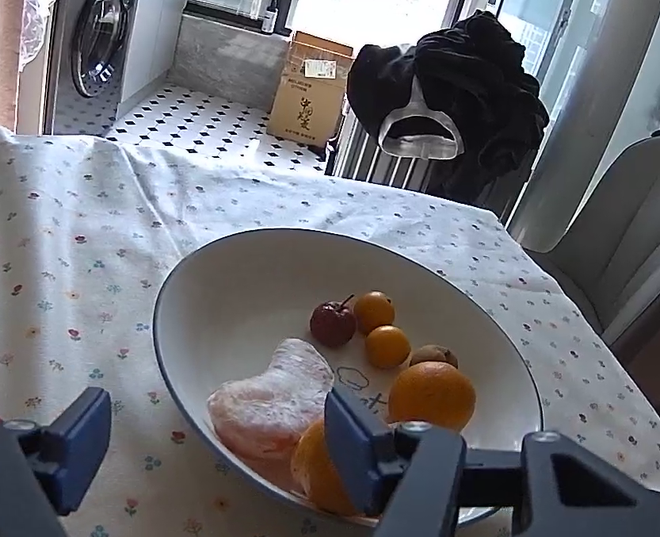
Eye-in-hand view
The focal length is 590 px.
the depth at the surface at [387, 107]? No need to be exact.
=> 1.2 meters
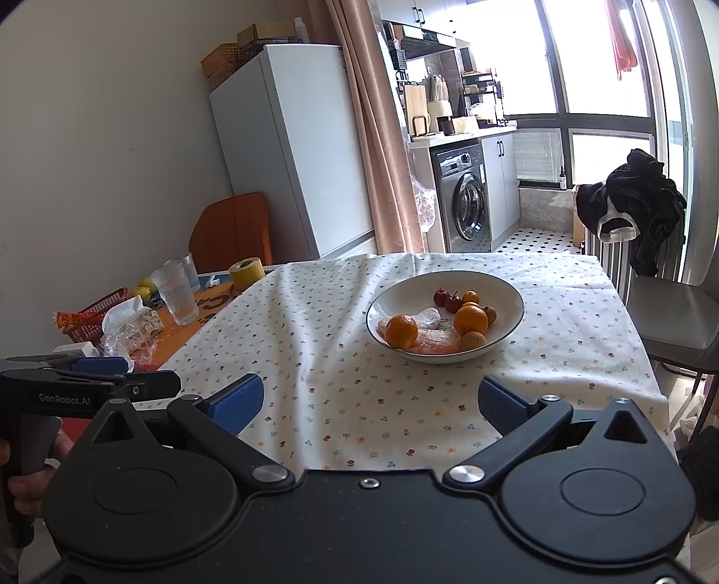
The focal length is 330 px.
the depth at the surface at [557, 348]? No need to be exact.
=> 0.4 meters
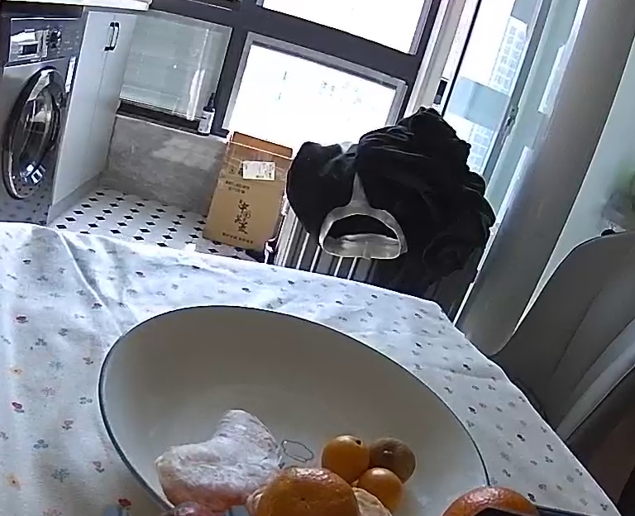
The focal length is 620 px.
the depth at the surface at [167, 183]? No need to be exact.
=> 2.9 meters
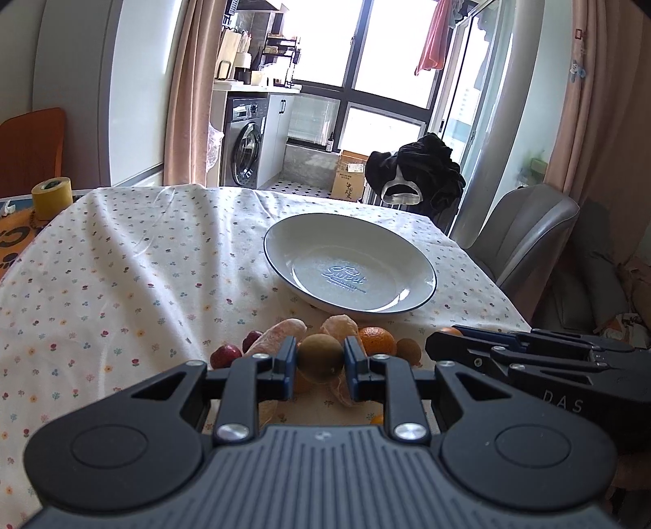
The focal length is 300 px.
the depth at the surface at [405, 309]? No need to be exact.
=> 0.3 meters
